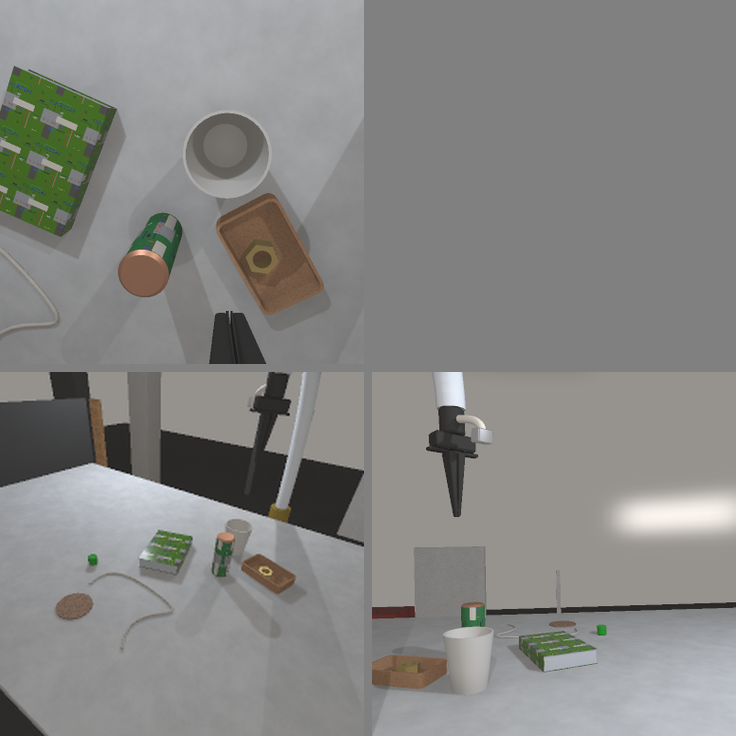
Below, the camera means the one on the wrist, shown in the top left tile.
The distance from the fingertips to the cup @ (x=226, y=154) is 32cm.
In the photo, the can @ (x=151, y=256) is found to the left of the gripper.
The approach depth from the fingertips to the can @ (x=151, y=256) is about 19cm.
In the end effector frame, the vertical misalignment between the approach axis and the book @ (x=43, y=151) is 4cm up.
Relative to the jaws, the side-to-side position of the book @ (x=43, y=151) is 21cm to the left.
